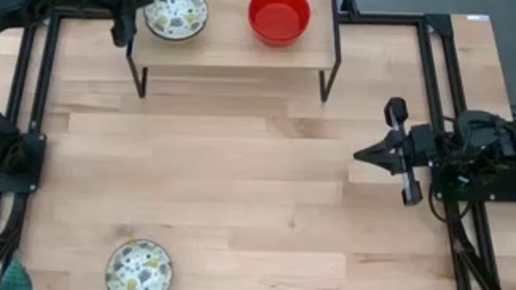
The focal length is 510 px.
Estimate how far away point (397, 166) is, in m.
0.858
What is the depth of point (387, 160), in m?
0.874
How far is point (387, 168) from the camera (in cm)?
90.2
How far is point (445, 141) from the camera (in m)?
0.864
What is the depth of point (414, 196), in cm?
83.3
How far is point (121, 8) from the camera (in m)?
0.888
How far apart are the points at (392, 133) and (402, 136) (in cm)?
2.0
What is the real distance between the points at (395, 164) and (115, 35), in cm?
52.8
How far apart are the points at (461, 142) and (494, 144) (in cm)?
7.0
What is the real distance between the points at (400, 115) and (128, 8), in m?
0.513
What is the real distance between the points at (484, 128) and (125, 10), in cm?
62.5
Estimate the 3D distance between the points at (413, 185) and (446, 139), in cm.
10.3
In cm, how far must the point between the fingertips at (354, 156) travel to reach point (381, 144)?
5.2
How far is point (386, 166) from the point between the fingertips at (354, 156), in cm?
6.0
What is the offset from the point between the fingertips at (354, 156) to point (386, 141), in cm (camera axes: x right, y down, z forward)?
5.2, -2.9, -1.4
